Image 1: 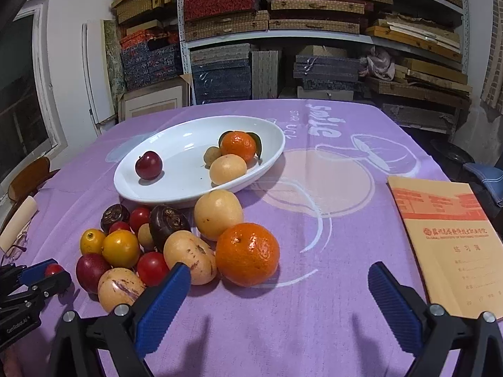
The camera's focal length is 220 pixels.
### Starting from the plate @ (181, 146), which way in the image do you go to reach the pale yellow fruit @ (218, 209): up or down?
Down

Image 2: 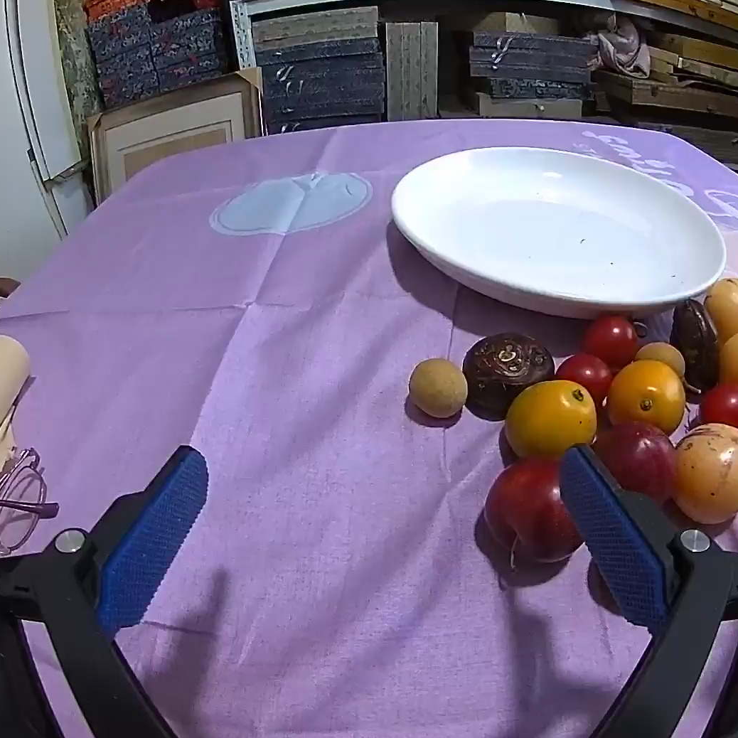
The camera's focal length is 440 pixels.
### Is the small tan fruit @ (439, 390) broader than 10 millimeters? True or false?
True

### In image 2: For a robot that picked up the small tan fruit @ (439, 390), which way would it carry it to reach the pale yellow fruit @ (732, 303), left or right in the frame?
Right

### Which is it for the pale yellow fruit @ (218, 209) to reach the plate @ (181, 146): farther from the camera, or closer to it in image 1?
Farther

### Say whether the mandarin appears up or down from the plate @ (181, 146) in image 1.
Down

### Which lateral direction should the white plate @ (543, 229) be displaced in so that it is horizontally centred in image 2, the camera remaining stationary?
Left

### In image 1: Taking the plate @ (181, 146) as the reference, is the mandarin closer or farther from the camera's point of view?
Closer

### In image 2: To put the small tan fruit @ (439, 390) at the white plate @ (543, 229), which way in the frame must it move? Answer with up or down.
Up

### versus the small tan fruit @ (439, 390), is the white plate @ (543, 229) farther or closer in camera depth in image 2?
Farther

